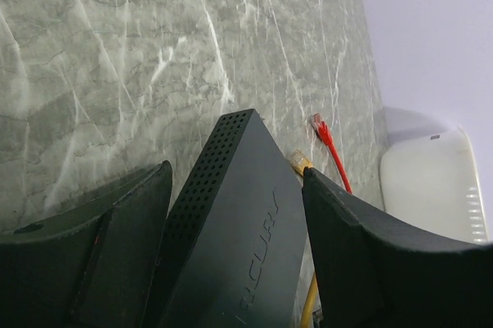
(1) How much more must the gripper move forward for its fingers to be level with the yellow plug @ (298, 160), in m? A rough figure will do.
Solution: ~0.08 meters
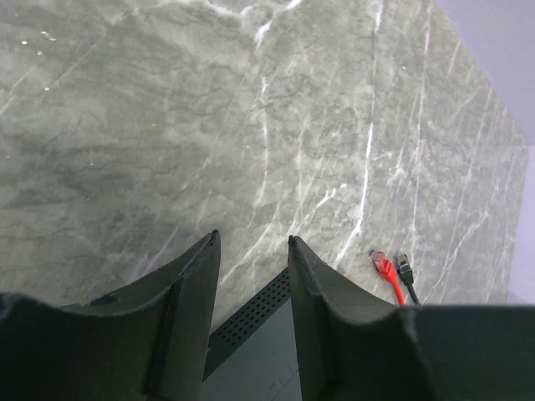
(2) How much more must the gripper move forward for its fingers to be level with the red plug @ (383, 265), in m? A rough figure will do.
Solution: ~0.07 meters
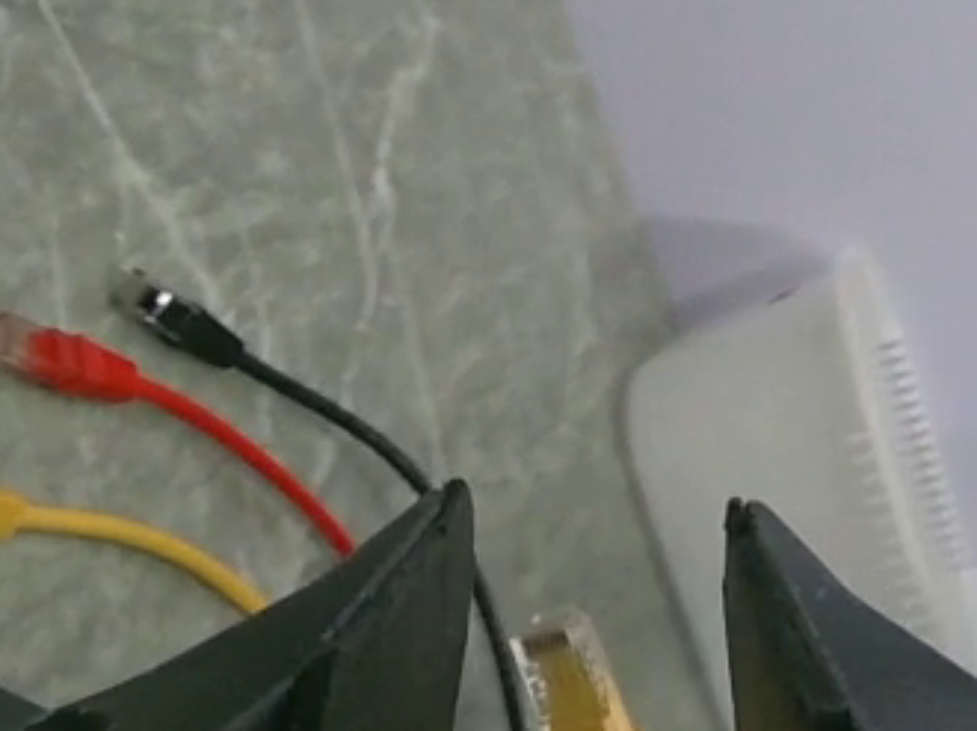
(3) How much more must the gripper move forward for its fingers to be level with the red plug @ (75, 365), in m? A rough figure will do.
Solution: ~0.10 meters
